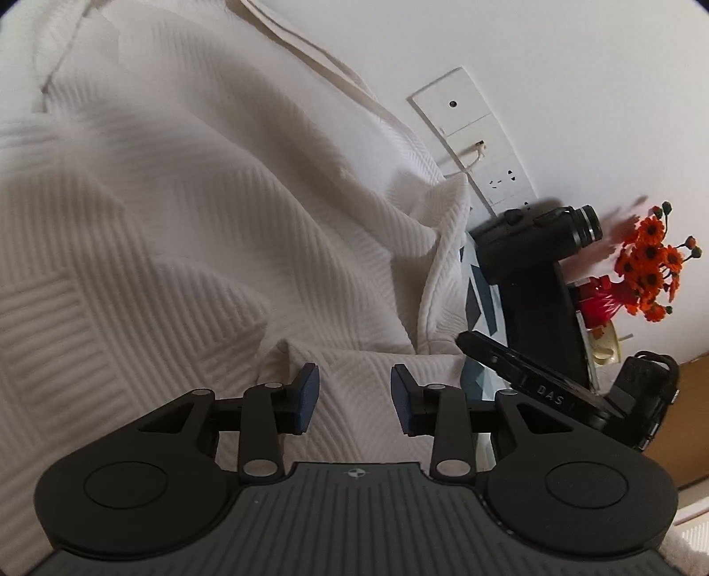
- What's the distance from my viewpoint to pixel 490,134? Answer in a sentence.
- I'd say 43.4 cm.
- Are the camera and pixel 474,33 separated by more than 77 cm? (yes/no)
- No
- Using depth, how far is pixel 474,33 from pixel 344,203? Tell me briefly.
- About 31.9 cm.
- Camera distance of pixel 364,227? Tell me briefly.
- About 26.6 cm.
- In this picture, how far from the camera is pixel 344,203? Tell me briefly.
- About 24.5 cm.
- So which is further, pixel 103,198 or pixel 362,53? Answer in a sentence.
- It's pixel 362,53.
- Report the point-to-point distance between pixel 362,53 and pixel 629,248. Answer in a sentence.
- I get 66.9 cm.
